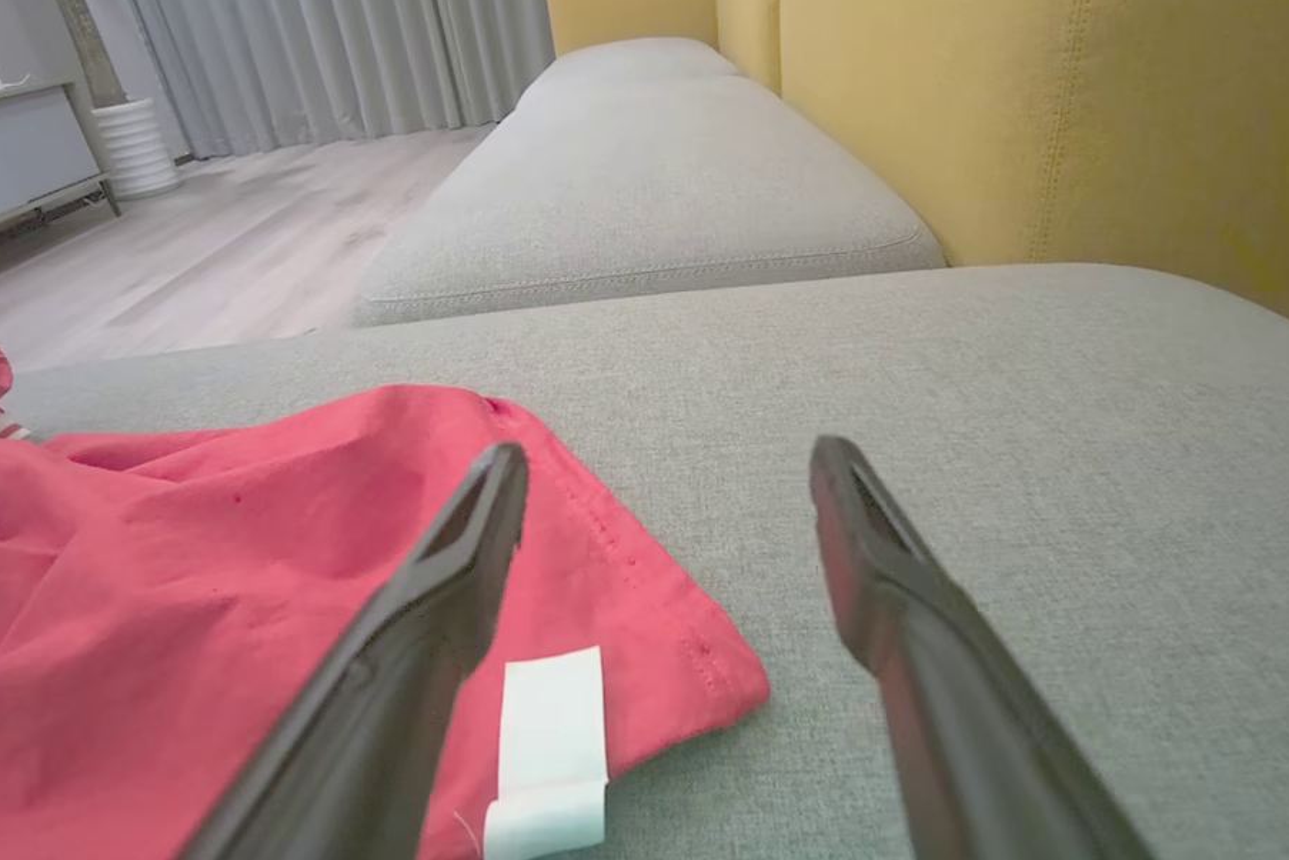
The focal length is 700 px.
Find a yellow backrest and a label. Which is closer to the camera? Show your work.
Yellow backrest: at (1114, 49), depth ≈ 47.1 cm
Label: at (550, 720), depth ≈ 16.6 cm
Depths: 16.6 < 47.1
Closer: label
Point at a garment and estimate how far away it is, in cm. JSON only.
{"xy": [102, 577], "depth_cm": 19.4}
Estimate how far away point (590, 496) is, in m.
0.25
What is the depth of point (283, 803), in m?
0.06
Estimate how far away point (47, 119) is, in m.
2.33
